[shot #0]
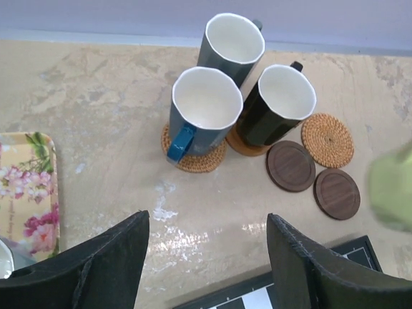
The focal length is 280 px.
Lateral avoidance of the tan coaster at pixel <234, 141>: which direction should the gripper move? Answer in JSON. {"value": "left"}
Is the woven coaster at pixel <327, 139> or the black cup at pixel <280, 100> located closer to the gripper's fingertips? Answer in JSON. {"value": "black cup"}
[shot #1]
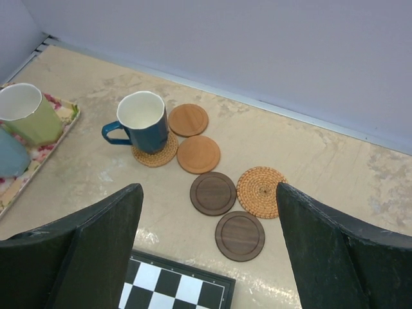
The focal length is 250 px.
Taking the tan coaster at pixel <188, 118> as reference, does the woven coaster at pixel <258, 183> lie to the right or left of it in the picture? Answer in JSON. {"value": "right"}
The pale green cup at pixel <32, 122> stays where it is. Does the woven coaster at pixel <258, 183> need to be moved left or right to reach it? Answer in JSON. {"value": "left"}
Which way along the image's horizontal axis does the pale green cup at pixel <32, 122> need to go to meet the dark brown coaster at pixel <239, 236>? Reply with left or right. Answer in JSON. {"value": "right"}
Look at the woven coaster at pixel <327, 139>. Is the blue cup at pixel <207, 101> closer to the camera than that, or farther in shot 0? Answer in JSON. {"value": "closer"}
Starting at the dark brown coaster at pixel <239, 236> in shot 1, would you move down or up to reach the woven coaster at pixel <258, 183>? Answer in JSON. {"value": "up"}
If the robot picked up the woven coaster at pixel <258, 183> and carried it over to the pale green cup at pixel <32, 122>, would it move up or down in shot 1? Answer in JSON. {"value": "up"}
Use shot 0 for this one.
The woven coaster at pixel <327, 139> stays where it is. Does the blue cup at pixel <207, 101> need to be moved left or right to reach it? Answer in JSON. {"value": "right"}
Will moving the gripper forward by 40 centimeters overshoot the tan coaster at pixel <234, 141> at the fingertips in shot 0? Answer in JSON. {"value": true}
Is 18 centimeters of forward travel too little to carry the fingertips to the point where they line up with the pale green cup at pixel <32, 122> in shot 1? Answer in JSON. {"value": true}
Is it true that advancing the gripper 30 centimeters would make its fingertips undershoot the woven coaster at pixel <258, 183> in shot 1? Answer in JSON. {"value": false}
